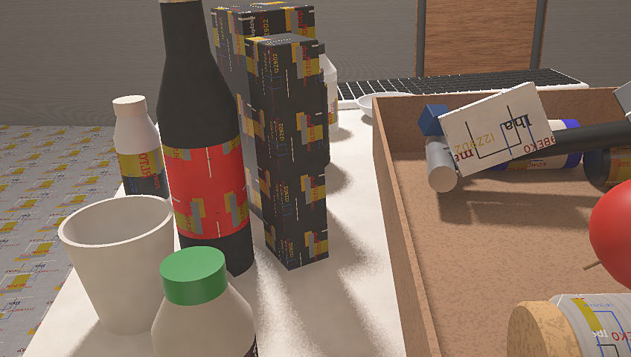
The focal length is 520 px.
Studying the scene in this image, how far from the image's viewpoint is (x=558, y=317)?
0.799 ft

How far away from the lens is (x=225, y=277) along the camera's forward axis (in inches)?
9.54

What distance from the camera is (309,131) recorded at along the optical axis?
1.286 ft

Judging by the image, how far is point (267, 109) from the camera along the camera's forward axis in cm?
38.4

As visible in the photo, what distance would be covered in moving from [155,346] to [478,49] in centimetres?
173.8

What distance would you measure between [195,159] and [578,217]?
0.349 metres

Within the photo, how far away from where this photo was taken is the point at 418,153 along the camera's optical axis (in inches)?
25.40

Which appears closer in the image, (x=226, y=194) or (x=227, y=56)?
(x=226, y=194)

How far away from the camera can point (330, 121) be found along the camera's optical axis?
0.730 metres

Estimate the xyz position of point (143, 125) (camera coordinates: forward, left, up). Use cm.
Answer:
(49.7, 16.4, 5.1)

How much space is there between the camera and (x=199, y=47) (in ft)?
1.192

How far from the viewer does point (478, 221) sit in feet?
1.581

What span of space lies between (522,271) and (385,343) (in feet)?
0.445

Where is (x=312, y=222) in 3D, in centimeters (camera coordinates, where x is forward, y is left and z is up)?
(42.3, 0.2, -3.6)

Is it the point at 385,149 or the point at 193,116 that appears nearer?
the point at 193,116

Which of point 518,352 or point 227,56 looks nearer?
point 518,352

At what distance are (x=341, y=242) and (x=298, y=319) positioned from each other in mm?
110
